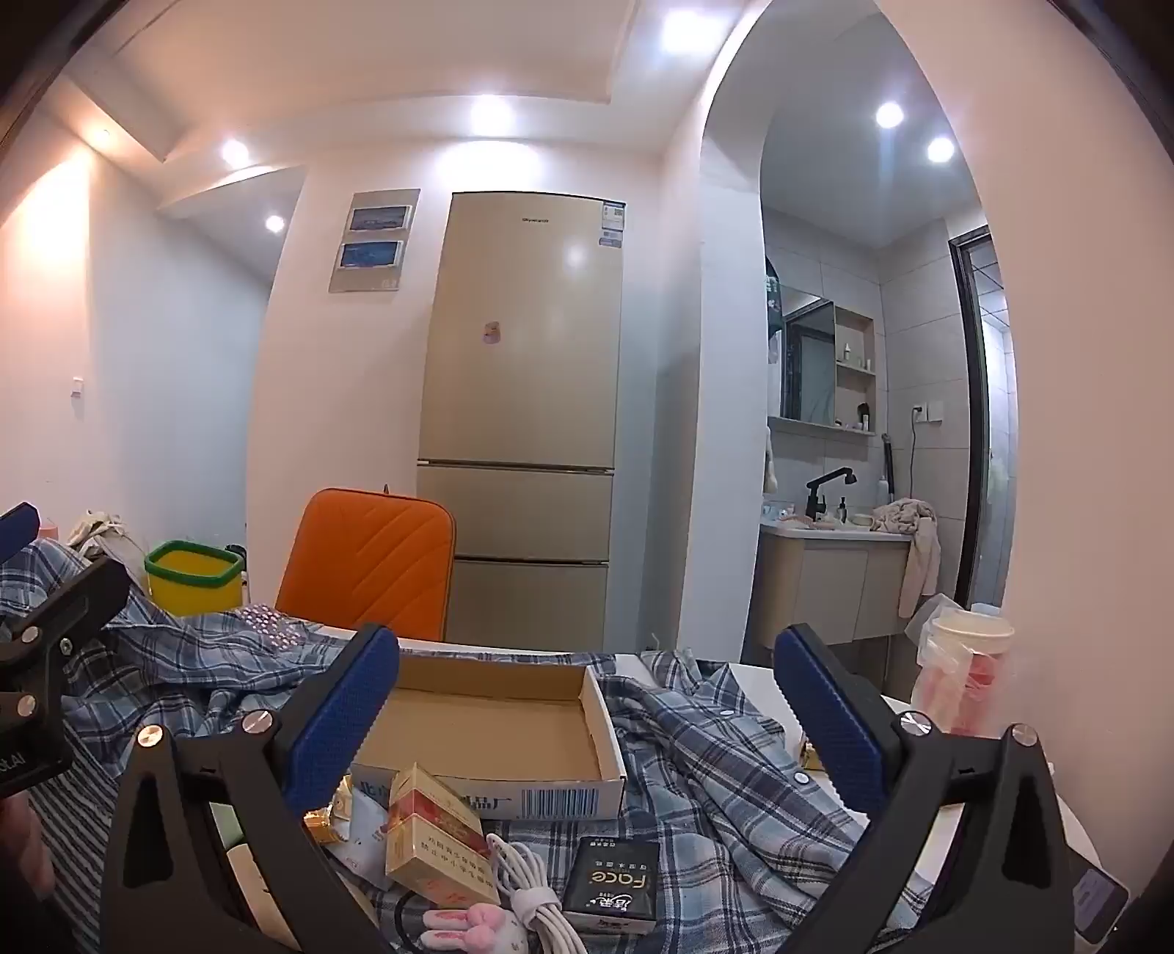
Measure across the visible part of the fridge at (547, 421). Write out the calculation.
True size ≈ 51.3 cm
Edge pixels: (422, 414), (615, 425)
Size in the image = √((615 - 422)² + (425 - 414)²) = 193 px
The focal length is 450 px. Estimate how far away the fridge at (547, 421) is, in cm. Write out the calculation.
Distance from the camera = focal length × true size / size in the image = 450 × 51.3 / 193 = 119.6 cm
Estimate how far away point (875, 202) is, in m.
1.436
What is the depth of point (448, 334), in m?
1.113
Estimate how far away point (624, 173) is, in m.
1.642
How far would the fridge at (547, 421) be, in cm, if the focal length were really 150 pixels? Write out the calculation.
Distance from the camera = focal length × true size / size in the image = 150 × 51.3 / 193 = 39.9 cm
